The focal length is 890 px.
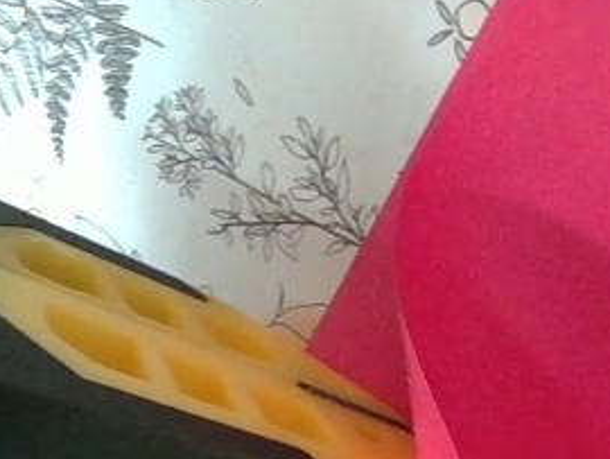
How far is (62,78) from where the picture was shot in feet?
0.601

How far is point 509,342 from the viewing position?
0.387ft

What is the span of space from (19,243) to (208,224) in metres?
0.054

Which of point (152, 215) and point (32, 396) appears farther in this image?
point (152, 215)

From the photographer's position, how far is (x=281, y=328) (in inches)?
5.78

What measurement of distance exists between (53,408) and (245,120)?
85mm

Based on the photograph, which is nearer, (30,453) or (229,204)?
(30,453)

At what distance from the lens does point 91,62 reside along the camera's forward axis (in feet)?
0.582

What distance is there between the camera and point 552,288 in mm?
114

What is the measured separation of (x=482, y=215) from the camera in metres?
0.121

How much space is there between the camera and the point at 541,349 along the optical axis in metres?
0.115

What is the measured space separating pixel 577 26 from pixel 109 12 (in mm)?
93

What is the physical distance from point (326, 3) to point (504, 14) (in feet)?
0.104

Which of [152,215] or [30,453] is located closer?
[30,453]

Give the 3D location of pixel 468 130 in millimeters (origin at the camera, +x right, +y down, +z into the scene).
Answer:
(23, -14, 123)

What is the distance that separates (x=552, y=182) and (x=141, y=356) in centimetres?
5.7

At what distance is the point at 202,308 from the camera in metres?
0.123

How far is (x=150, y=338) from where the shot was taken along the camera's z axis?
10.0 cm

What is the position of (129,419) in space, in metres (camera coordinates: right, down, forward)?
(-0.015, 0.016, 0.078)

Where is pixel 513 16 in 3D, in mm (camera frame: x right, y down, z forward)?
(28, -28, 119)
